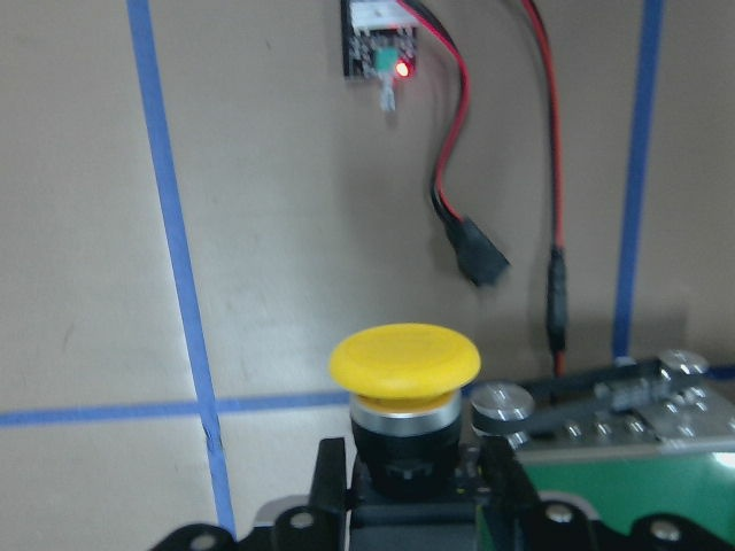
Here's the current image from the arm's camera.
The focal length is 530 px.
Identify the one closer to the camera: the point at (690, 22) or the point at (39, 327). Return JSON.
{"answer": "point at (690, 22)"}
